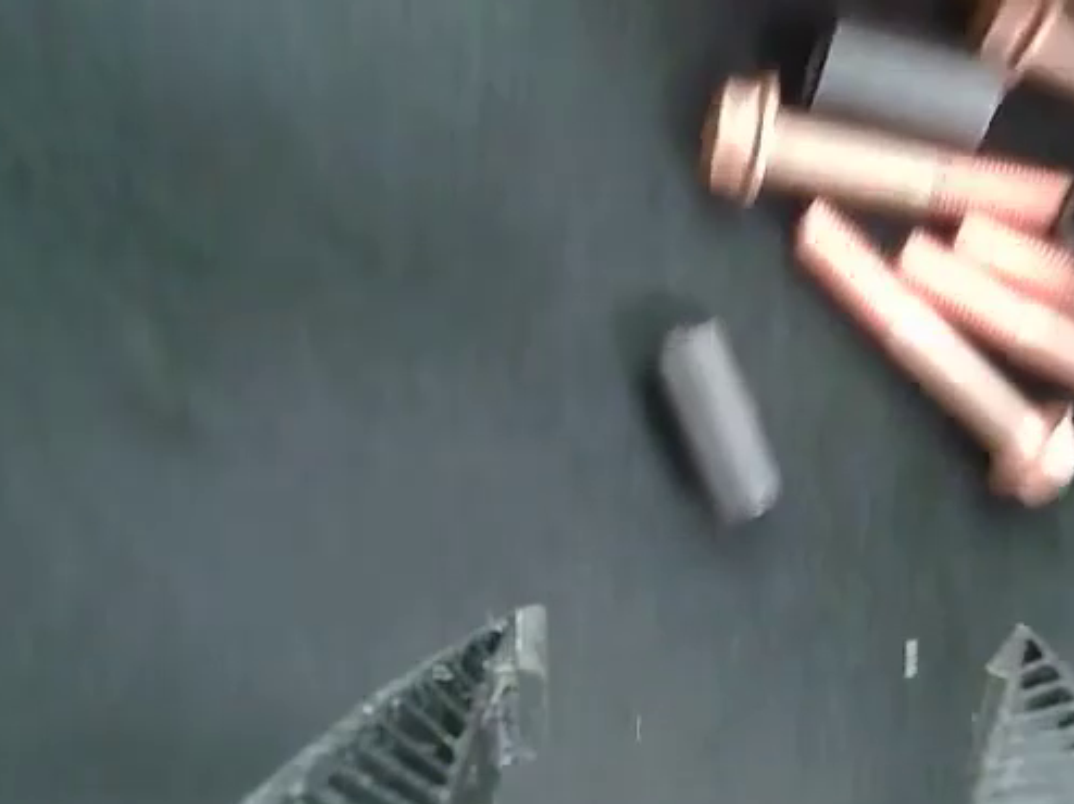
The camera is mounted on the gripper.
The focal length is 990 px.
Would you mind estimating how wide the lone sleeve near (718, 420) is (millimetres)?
15 millimetres
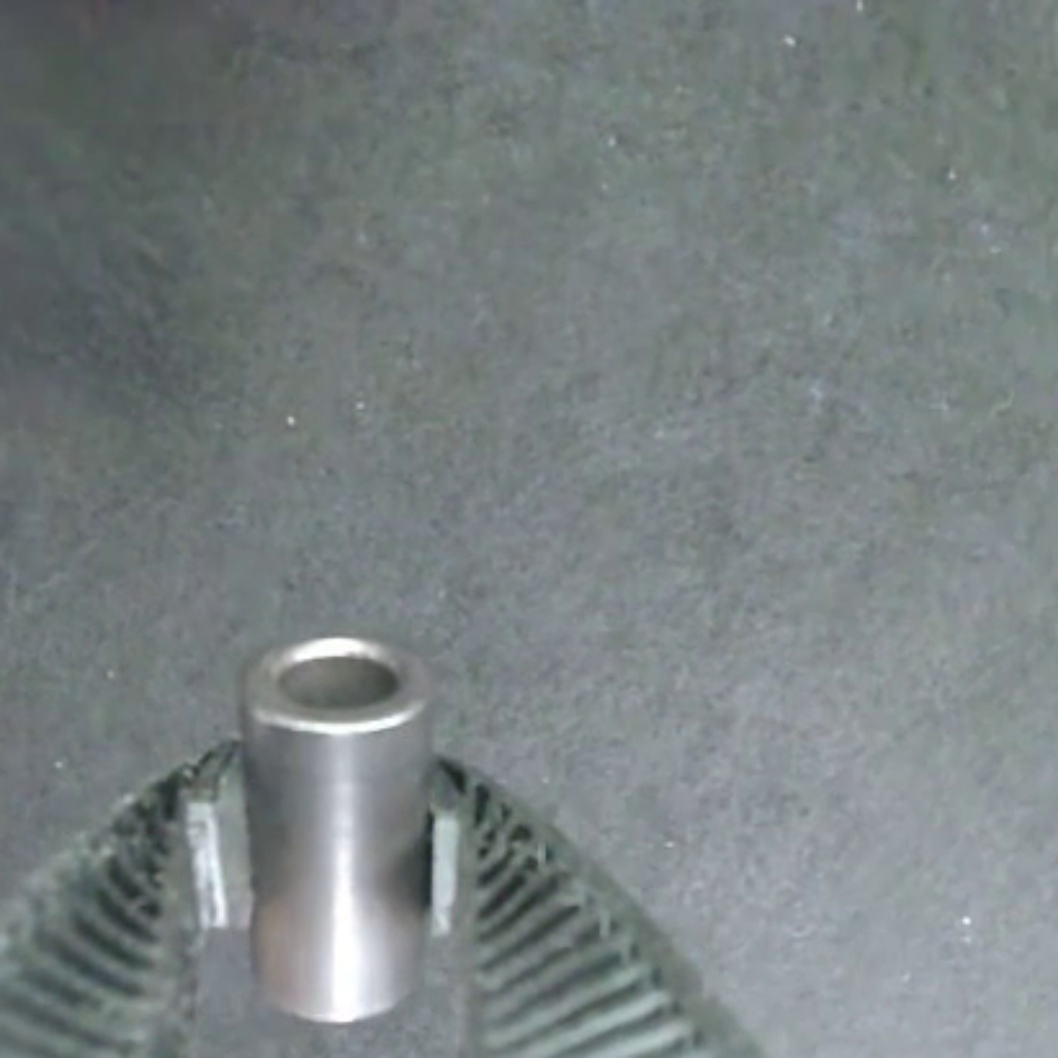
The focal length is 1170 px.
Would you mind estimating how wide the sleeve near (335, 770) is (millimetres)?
18 millimetres
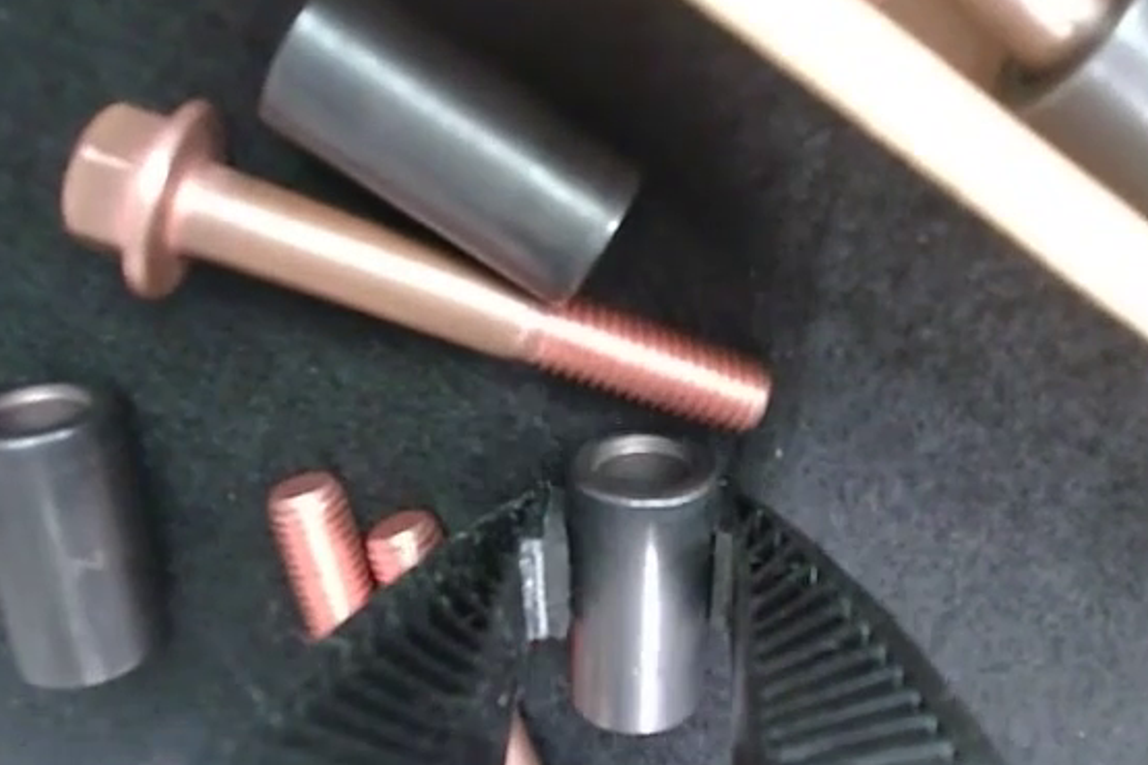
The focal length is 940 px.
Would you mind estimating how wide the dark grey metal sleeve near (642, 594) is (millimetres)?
18 millimetres
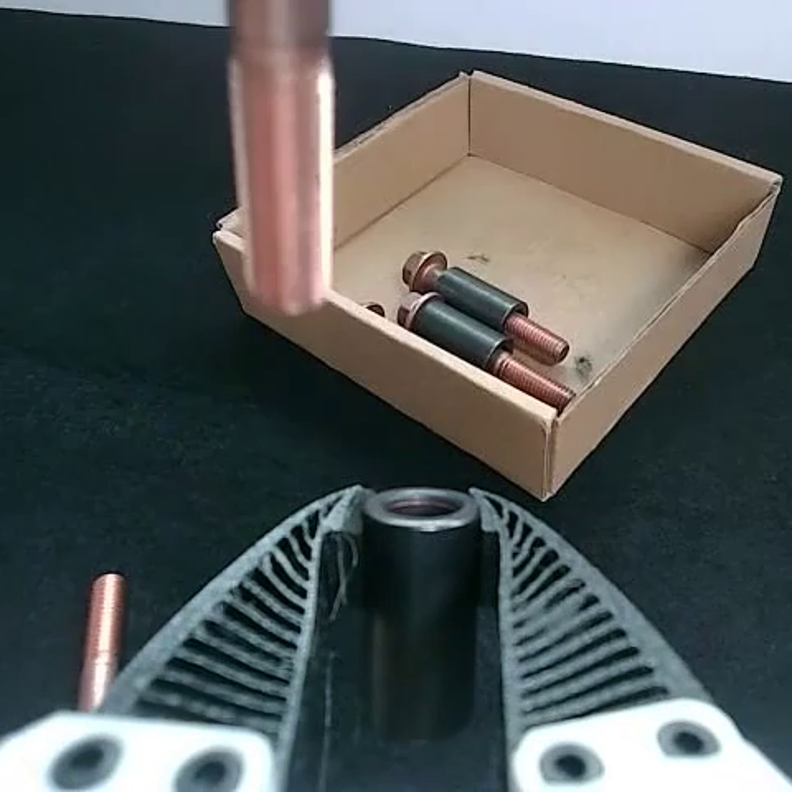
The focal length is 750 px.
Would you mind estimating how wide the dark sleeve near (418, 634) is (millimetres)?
17 millimetres
